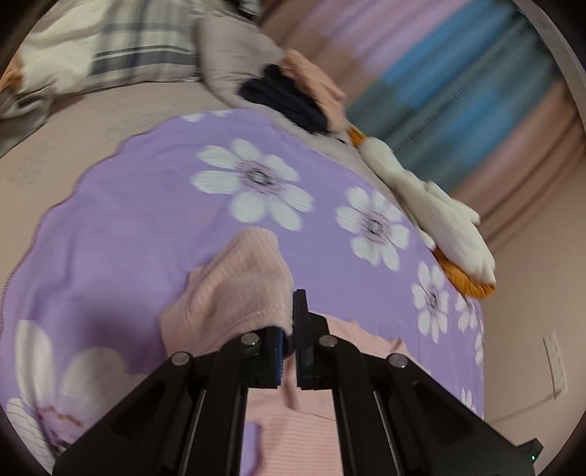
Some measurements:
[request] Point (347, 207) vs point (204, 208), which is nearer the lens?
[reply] Pretty sure it's point (204, 208).
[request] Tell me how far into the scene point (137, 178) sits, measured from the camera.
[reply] 24.0 centimetres.
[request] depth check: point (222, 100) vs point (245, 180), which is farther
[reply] Point (222, 100) is more distant.
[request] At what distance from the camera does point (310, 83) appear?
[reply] Roughly 48.5 centimetres.
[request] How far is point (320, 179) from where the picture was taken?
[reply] Depth: 54.7 centimetres.
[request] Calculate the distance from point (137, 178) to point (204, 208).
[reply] Around 10.7 centimetres.
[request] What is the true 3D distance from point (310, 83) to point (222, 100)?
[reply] They're about 24.0 centimetres apart.
